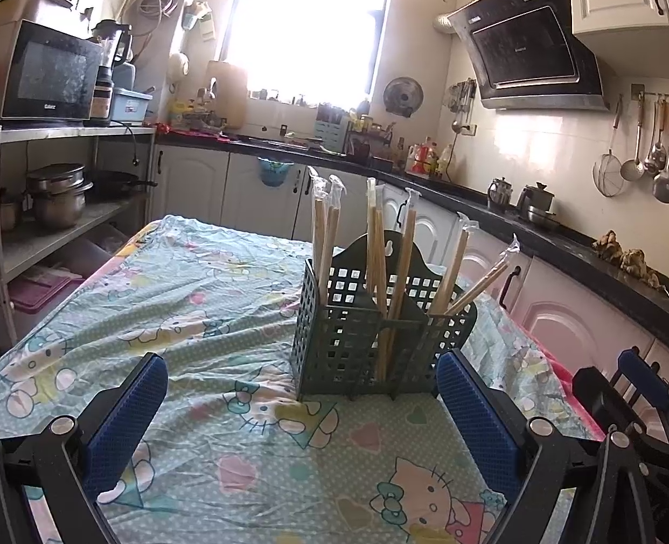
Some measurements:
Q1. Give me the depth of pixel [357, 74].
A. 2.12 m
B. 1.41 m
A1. A

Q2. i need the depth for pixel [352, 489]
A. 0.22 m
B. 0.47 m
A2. A

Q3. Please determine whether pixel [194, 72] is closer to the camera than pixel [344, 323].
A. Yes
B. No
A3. B

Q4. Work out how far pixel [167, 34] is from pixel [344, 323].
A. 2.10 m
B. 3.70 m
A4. A

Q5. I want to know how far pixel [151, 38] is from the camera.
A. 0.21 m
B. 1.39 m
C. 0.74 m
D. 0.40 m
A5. B

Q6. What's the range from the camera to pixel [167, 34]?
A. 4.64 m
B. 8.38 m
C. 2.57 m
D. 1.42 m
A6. D

